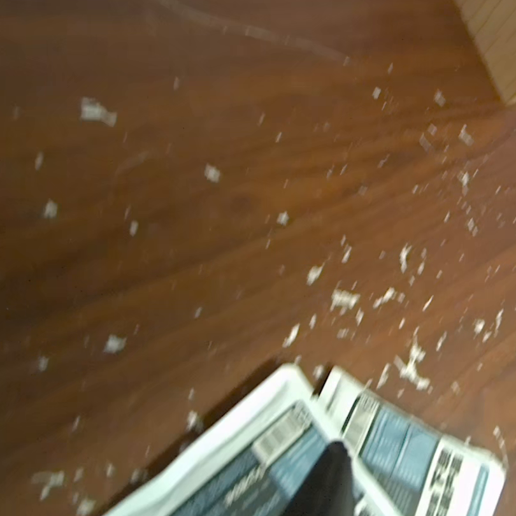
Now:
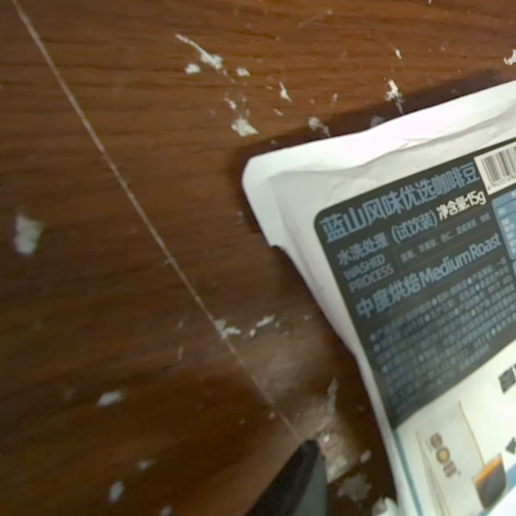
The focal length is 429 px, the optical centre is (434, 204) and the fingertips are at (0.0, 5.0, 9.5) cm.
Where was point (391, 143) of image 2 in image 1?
[189, 465]
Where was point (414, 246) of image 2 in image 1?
out of view
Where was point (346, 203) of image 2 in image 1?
out of view
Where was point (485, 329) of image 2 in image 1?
out of view
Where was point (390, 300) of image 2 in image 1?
out of view
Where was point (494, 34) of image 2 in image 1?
[270, 330]
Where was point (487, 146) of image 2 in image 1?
[262, 430]
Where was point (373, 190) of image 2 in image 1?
[175, 509]
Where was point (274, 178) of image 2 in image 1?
out of view
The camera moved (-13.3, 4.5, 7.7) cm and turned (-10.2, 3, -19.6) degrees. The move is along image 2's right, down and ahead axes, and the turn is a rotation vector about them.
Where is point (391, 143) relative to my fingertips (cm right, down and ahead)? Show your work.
Same point in image 1: (189, 465)
Lens distortion: small
Without the rotation = (189, 465) rotated by (10.2, -3, 19.6) degrees = (118, 284)
Disparity in x = 118 - 391 = -273 px
Pixels from centre = 118 - 434 = -316 px
Depth = (focal length × move right - pixels from centre × move ahead) / disparity = (429 × (-13.3) - (-316) × 7.7) / (-273) = (-5705.7 - (-2433.2)) / (-273) = -3272.5 / (-273) = 12.0 cm
Right of the camera = (x - centre x) × depth / focal length = (391 - 434) × 12.0 / 429 = -1.2 cm
Down from the camera = (y - centre y) × depth / focal length = (143 - 204) × 12.0 / 429 = -1.7 cm
From the fingertips = (right, down, depth) - fingertips = (-1.2, -1.7, 12.0) - (0.0, 5.0, 9.5) = (-1.2, -6.7, 2.5) cm
Would the fingertips close on that exact spot? no
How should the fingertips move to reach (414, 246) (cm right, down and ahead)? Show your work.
Same point in image 1: out of view, so can't triangulate
Depth by eye ≈ 11.7 cm
Right of the camera = (x - centre x) × depth / focal length = (414 - 434) × 11.7 / 429 = -0.5 cm
Down from the camera = (y - centre y) × depth / focal length = (246 - 204) × 11.7 / 429 = 1.1 cm
From the fingertips = (right, down, depth) - fingertips = (-0.5, 1.1, 11.7) - (0.0, 5.0, 9.5) = (-0.5, -3.9, 2.2) cm
Would the fingertips close on that exact spot? no
